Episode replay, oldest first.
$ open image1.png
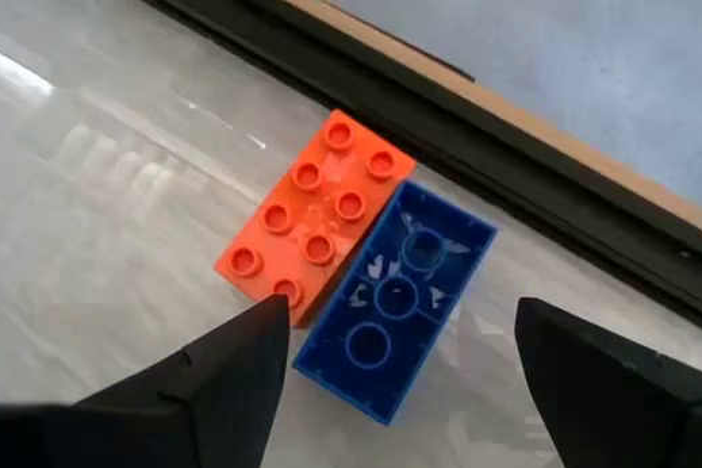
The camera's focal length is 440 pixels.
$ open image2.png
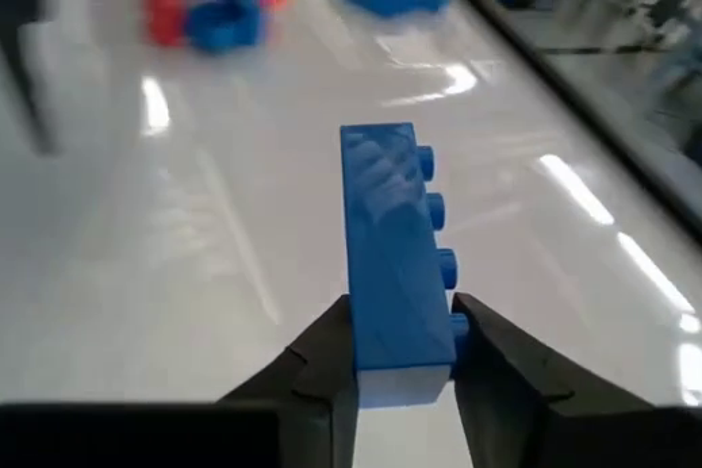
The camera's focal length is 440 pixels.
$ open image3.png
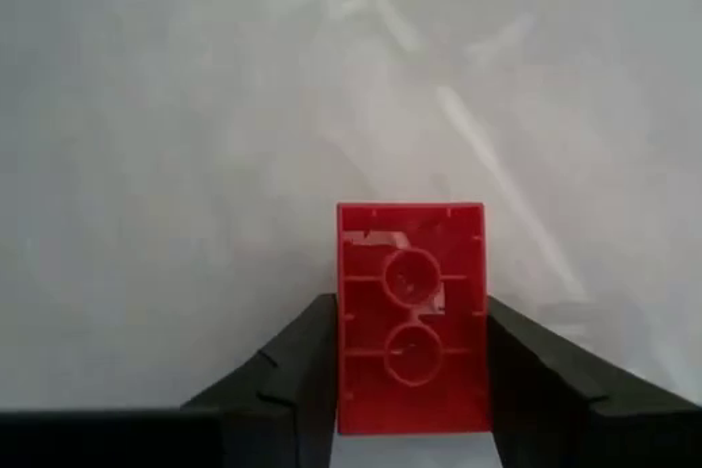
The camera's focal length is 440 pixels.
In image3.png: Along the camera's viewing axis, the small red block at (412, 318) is 3.7 in out.
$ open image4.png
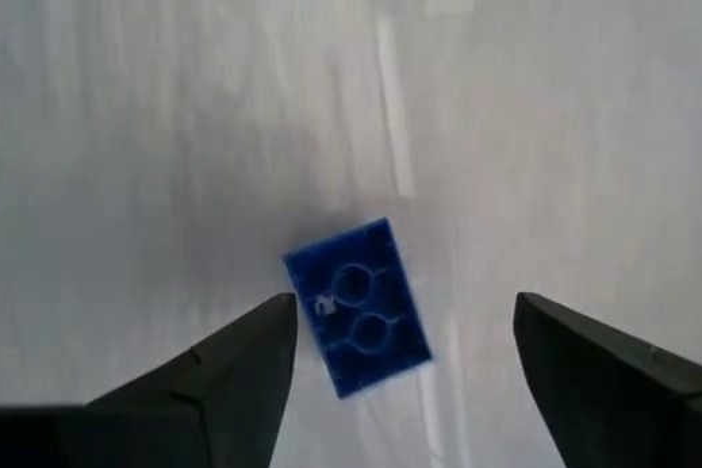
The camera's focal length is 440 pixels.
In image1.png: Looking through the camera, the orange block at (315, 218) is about 5.4 in away.
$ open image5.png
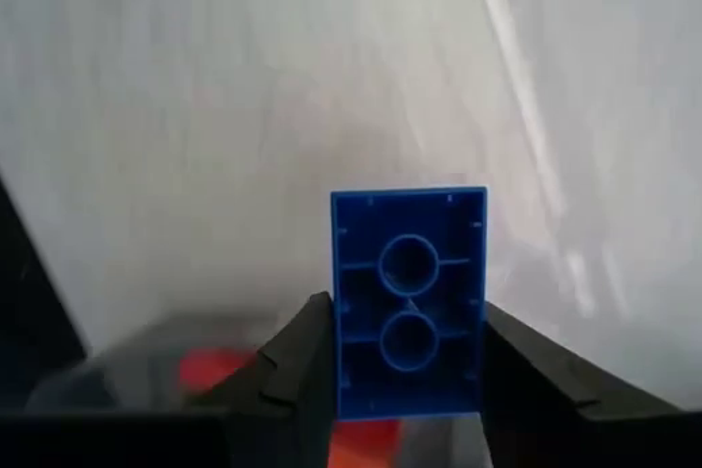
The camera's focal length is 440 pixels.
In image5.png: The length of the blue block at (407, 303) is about 1.9 in.
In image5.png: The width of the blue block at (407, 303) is 1.2 in.
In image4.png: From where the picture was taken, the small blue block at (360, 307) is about 5.4 in away.
